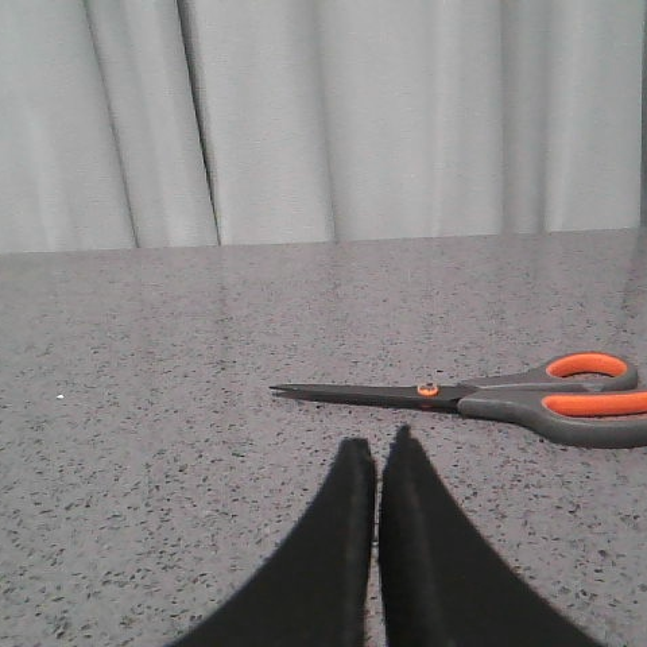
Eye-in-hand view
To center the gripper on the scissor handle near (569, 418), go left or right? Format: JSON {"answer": "right"}
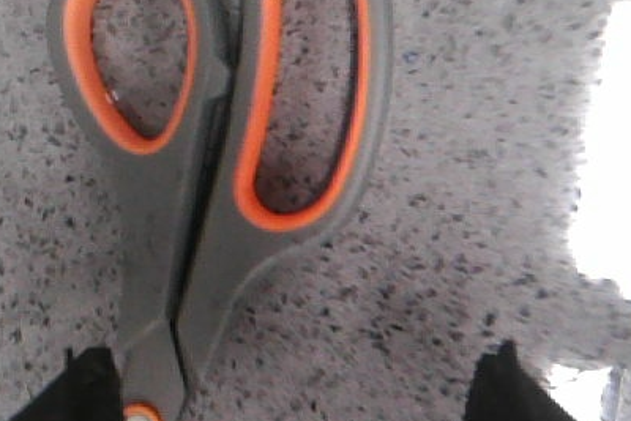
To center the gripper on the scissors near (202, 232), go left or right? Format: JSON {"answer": "left"}
